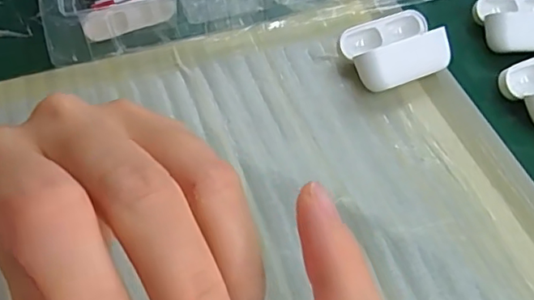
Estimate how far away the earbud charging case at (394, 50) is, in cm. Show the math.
Opposite edges: (347, 61), (445, 28)
Real size ≈ 6.8 cm
Size in pixels = √((445 − 347)² + (61 − 28)²) = 103 px
Focal length ≈ 540 px
Depth = focal length × real size / size in pixels = 540 × 6.8 / 103 = 35.7 cm
